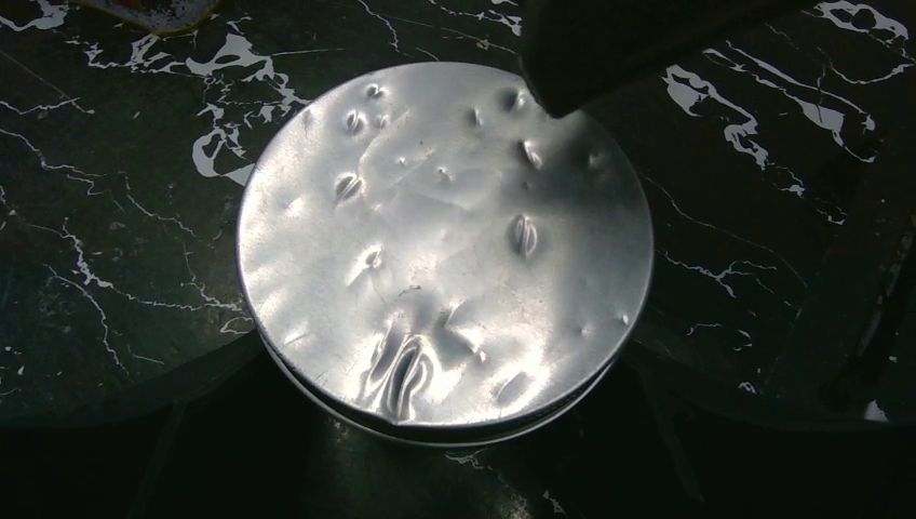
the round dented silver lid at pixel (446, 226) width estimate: 8.0cm.
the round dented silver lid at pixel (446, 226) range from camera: 9.1cm.
